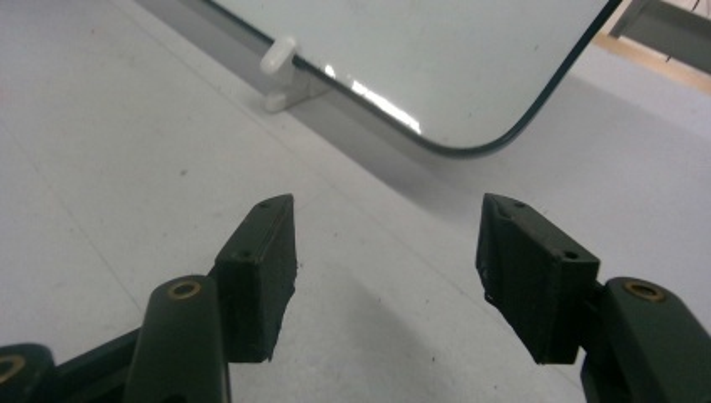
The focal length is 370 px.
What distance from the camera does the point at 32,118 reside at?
175mm

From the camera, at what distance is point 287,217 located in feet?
0.298

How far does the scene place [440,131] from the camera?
158 millimetres

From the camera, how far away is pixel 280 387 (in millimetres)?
119

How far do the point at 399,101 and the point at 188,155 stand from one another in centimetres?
10.3

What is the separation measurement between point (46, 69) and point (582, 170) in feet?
1.006

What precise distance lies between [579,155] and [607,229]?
5.5cm

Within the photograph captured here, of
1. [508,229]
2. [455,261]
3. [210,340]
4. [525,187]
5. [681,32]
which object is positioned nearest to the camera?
[210,340]

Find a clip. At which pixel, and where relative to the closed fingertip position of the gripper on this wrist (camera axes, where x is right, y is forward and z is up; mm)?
(279, 71), offset (-47, 70, 72)

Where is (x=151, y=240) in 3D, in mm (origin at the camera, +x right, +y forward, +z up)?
(-81, 145, -16)

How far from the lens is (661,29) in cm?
131.9

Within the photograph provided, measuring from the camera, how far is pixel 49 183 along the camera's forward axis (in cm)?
15.4

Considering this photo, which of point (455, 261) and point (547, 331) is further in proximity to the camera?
point (455, 261)

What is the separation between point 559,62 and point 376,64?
7.7 centimetres

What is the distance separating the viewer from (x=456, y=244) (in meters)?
0.165

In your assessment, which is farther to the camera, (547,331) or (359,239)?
(359,239)

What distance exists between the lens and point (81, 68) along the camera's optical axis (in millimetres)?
203

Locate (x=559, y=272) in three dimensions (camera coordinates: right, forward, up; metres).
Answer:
(0.039, 0.068, -0.014)
